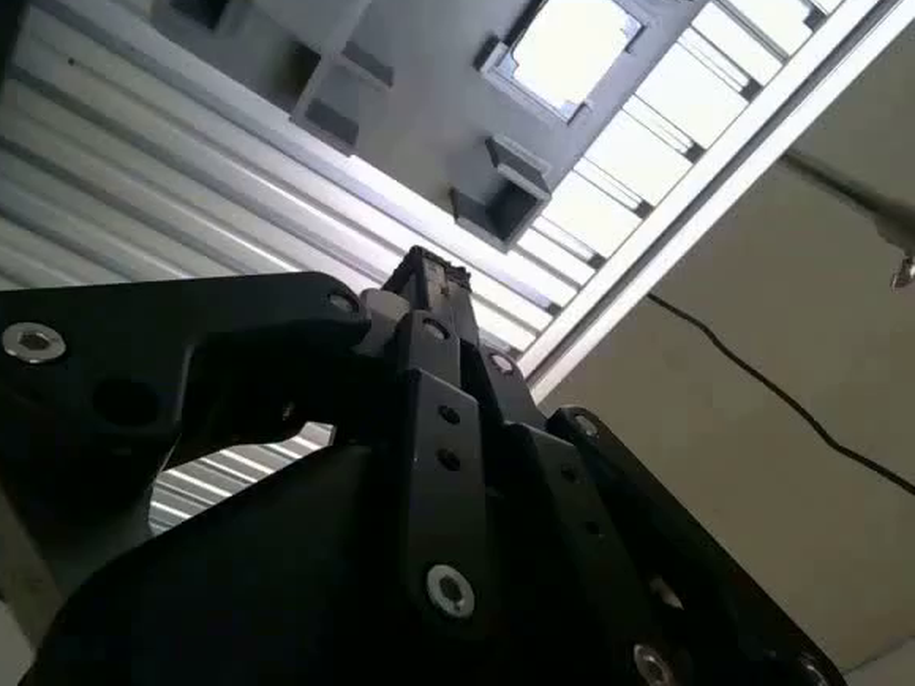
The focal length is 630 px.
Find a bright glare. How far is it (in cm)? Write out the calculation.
Location: (579, 30)
Edge pixels: (536, 19), (605, 71)
Apparent span = √((605 - 536)² + (71 - 19)²) = 86 px
Actual span ≈ 4.1 cm
Distance from the camera = focal length × actual span / apparent span = 630 × 4.1 / 86 = 30.0 cm
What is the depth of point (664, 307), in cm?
132.1
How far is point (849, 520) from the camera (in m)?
1.717
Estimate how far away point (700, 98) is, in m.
0.323
